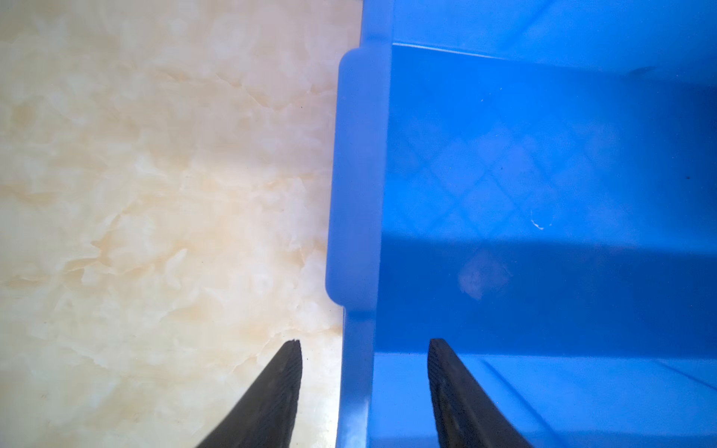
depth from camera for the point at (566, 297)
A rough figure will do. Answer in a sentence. Relative to the camera, the point at (566, 297) sits at a depth of 199 mm.
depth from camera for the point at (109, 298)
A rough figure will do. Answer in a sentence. The z-distance from the camera to the point at (109, 298) is 174 mm.
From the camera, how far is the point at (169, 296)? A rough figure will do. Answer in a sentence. The distance from the camera to the point at (169, 296) comes out to 178 mm.
